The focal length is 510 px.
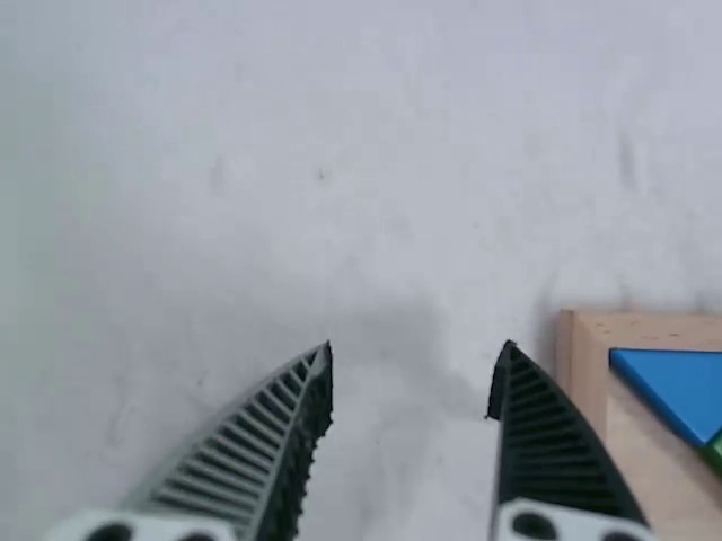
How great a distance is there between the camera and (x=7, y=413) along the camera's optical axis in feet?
0.447

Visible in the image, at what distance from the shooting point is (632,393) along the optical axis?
0.137 m

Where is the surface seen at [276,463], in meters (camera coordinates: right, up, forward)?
(-0.014, -0.033, 0.087)

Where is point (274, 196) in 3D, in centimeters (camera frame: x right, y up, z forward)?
(-2.4, 2.1, 14.2)

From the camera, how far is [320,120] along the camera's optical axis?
0.144m

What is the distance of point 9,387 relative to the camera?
0.137 m

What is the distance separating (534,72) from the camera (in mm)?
146

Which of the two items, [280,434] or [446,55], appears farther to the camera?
[446,55]

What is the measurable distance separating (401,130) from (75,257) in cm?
9.6

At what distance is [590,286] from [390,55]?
0.086m

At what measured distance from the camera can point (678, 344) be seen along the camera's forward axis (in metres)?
0.132

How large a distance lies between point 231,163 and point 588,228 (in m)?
0.101

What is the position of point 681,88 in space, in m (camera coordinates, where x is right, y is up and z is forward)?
(0.092, 0.053, 0.146)

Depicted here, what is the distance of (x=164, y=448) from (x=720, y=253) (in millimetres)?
162

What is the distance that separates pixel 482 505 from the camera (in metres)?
0.136

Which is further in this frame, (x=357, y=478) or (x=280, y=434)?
(x=357, y=478)

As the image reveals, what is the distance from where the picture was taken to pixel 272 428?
96 millimetres

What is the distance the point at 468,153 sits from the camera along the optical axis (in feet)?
0.471

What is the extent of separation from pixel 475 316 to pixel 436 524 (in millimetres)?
56
